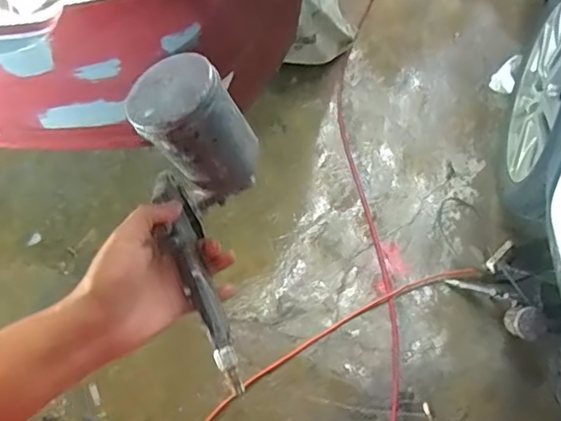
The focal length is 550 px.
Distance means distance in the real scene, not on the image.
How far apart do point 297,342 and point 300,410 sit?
17.7 cm

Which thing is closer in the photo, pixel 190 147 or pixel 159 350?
pixel 190 147

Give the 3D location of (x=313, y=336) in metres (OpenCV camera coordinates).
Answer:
(0.088, 0.342, 1.498)

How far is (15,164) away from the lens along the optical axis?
1910 mm

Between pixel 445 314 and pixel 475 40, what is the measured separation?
109.8cm

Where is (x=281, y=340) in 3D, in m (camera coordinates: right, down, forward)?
(0.003, 0.356, 1.511)

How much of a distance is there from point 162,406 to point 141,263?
1110 millimetres

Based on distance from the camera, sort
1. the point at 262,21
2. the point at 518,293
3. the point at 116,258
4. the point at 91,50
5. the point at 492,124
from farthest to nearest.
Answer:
1. the point at 492,124
2. the point at 518,293
3. the point at 262,21
4. the point at 91,50
5. the point at 116,258

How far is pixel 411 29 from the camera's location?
2.078 meters

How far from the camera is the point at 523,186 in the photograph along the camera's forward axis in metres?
1.464

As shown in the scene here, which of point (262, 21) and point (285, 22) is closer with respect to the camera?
point (262, 21)

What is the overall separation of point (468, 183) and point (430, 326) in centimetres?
49.1

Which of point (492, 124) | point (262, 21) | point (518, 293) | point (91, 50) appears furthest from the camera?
point (492, 124)

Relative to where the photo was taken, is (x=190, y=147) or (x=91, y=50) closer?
(x=190, y=147)

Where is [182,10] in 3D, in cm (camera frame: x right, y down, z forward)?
(-20.2, -41.6, 114.3)

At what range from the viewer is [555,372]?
4.718 feet

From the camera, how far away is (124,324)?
0.429 metres

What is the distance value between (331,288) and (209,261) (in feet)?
3.686

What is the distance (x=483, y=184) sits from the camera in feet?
5.696

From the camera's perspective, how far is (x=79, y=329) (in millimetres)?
412

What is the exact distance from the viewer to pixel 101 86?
124.0cm

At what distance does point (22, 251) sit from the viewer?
1.761 metres

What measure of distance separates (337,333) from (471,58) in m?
1.182
